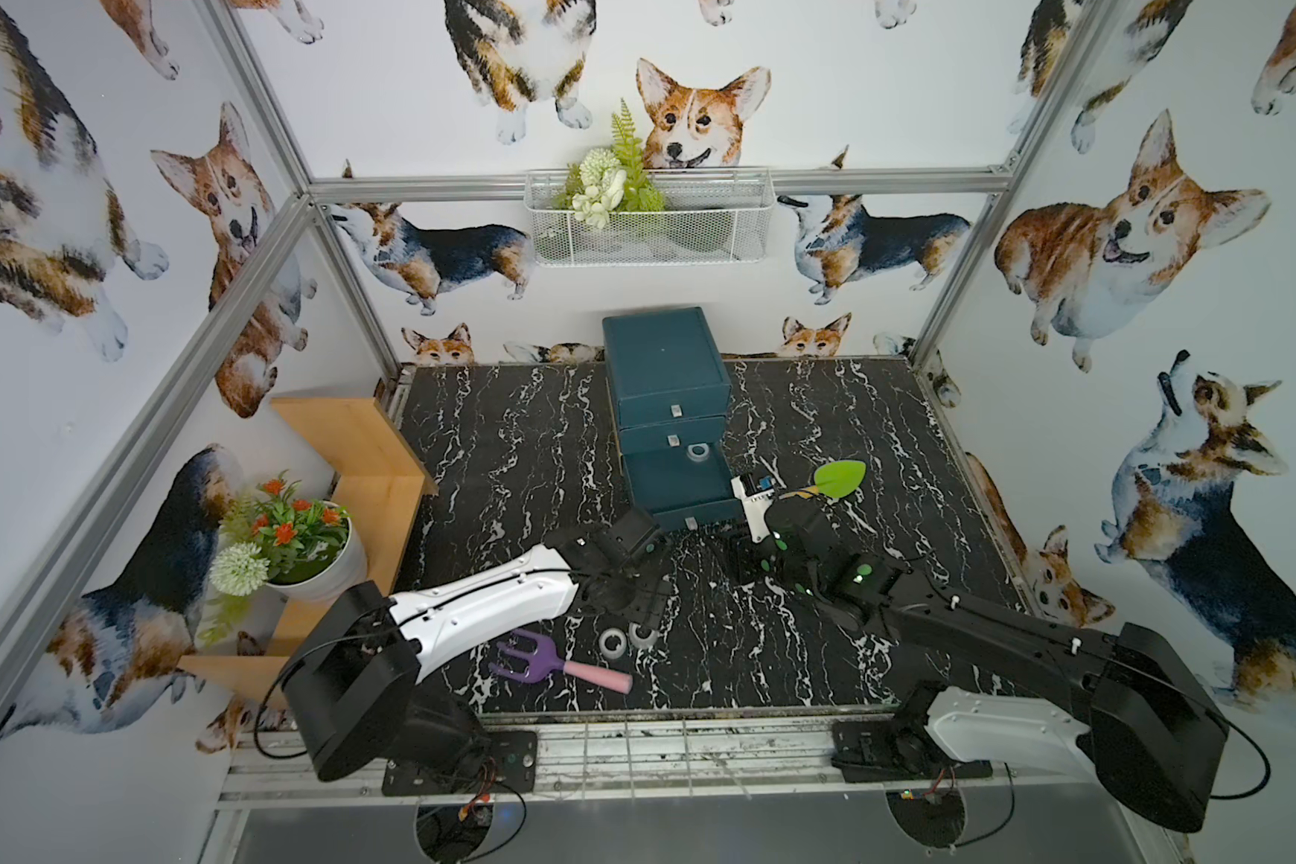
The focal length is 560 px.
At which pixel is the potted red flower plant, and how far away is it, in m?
(313, 551), 0.761 m
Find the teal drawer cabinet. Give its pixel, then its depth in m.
(668, 384), 0.893 m
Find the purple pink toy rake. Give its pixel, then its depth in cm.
(546, 660), 84.1 cm
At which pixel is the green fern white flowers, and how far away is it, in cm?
(604, 183), 80.7 cm
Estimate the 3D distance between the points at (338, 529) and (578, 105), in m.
0.726
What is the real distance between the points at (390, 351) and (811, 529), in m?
0.981
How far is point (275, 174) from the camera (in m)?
0.886
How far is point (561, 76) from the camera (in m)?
0.833
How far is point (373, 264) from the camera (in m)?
1.067
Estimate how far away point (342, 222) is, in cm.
100.1
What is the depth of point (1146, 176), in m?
0.733
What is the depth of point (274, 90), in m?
0.833
